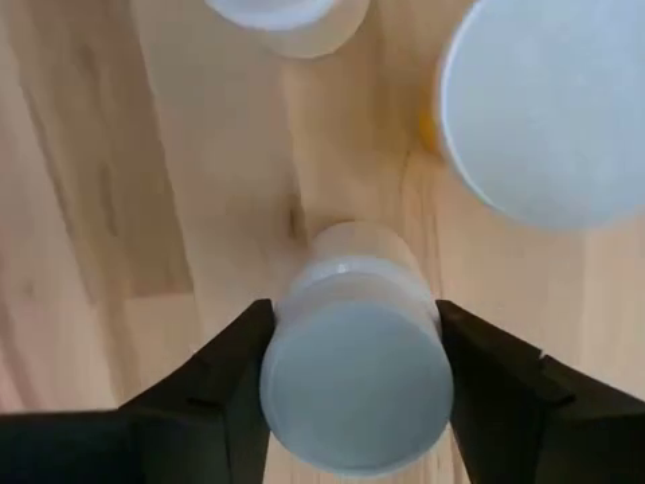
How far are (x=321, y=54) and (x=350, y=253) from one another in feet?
0.221

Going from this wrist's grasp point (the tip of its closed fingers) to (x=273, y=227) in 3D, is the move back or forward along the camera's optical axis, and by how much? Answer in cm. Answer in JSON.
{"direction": "forward", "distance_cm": 4.0}

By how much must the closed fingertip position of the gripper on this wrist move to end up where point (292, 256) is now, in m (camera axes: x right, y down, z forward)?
(-0.020, -0.014, 0.042)

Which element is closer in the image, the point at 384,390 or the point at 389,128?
the point at 384,390

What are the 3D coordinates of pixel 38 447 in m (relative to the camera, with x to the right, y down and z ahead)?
(-0.023, 0.017, 0.035)

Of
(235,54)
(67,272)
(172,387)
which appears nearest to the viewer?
(172,387)

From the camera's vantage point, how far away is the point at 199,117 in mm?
142

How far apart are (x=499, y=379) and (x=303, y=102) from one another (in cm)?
10.0

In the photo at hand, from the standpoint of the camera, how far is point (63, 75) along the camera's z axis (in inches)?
5.60

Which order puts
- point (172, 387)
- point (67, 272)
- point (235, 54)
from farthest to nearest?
point (67, 272) → point (235, 54) → point (172, 387)

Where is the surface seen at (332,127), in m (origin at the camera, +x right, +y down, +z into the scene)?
(0.003, -0.037, 0.138)

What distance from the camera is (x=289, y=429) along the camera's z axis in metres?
0.078

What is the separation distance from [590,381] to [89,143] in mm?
156

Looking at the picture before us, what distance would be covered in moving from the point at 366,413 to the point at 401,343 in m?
0.014

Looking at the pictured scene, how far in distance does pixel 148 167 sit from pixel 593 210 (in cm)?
13.1

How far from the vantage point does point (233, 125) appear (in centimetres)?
14.1

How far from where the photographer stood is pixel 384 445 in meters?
0.078

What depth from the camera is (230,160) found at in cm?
14.4

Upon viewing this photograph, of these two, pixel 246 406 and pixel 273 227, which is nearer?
pixel 246 406

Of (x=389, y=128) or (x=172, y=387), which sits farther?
(x=389, y=128)

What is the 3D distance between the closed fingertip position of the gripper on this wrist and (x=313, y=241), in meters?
0.042

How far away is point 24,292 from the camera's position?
166 millimetres

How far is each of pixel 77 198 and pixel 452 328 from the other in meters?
0.135

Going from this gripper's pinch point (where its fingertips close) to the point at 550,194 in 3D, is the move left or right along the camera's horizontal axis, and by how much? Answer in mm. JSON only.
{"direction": "right", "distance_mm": 29}

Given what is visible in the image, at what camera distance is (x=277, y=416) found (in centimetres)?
7.7

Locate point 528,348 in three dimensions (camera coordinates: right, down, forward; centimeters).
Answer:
(3.7, 1.9, 7.8)

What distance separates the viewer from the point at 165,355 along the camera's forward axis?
0.547 ft
